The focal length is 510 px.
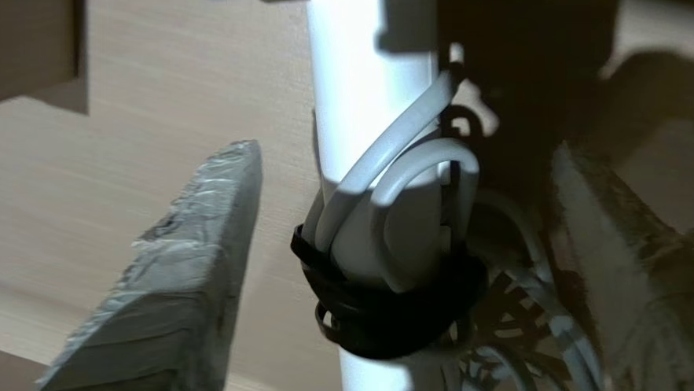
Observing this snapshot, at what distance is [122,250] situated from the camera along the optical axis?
216mm

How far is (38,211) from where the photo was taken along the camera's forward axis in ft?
0.703

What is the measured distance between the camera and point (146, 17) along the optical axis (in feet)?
0.576

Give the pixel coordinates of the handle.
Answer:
(357, 86)

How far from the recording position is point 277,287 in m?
0.211

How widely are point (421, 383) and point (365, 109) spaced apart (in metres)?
0.071

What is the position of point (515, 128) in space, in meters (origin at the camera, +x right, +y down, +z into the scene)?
(0.056, -0.022, 0.164)

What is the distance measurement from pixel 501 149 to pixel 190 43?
111 mm

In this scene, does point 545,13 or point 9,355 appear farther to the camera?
point 9,355

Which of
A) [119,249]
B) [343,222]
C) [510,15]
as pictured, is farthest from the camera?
[119,249]

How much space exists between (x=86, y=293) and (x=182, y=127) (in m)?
0.099

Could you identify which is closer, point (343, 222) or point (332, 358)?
point (343, 222)

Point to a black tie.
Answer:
[381, 305]

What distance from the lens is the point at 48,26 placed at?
0.573 ft

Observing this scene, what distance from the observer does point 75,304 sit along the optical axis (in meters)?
0.234

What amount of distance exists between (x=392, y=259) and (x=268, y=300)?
0.386 feet

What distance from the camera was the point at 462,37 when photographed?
157 millimetres

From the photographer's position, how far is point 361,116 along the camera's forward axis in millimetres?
108

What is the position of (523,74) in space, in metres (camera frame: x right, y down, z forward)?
(0.056, -0.038, 0.157)
